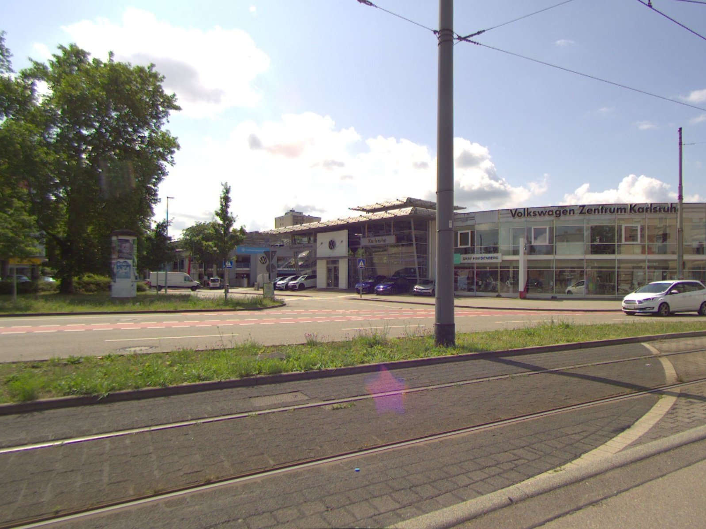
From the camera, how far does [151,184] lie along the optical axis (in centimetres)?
3835

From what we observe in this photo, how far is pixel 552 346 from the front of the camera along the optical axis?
28.8ft

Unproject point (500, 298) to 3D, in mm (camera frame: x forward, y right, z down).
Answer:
(30193, 10278, 2287)

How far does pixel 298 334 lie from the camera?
34.8 ft

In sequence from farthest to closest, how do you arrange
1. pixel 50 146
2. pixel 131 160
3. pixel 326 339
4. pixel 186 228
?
1. pixel 186 228
2. pixel 50 146
3. pixel 131 160
4. pixel 326 339

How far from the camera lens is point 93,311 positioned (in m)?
18.6

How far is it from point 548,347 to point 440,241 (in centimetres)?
303

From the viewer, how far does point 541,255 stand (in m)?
35.8

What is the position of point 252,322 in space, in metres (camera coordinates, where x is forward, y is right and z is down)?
(13.88, -3.21, 1.79)

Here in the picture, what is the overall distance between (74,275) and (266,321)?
32.8 metres

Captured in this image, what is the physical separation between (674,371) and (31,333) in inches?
551

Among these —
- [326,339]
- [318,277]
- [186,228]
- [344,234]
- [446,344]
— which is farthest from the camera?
[186,228]

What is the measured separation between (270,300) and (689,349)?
65.0 feet

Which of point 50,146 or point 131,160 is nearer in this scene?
point 131,160

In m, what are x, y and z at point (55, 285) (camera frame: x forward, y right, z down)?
(36.96, -25.14, 1.73)

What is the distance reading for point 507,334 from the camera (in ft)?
31.5

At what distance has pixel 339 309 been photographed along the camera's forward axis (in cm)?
2024

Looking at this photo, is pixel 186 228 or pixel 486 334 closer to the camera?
pixel 486 334

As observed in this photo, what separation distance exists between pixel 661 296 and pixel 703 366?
15335 millimetres

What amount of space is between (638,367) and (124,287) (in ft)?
88.0

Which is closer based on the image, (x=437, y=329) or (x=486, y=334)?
(x=437, y=329)

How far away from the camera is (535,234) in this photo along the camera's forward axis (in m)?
40.3

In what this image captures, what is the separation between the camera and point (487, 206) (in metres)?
38.0
